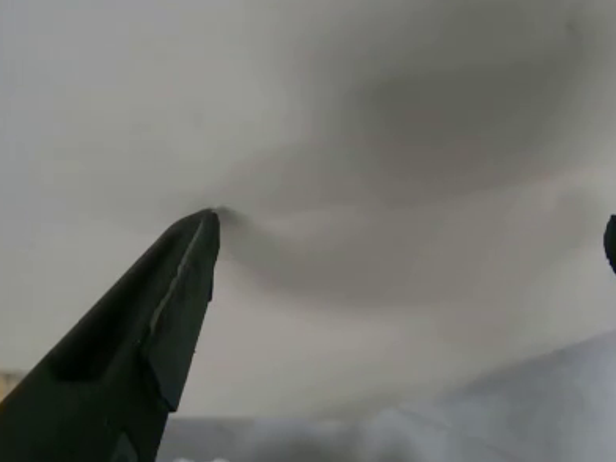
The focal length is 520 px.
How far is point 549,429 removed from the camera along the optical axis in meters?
0.610

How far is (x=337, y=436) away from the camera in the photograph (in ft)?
2.388

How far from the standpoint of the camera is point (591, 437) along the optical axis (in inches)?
23.06

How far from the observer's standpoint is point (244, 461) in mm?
779
